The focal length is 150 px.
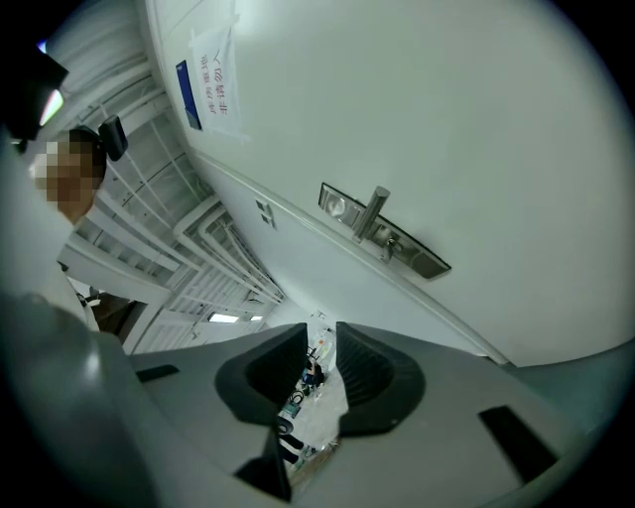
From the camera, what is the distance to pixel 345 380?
86 mm

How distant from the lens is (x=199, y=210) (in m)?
1.292

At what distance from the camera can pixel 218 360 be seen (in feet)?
0.163
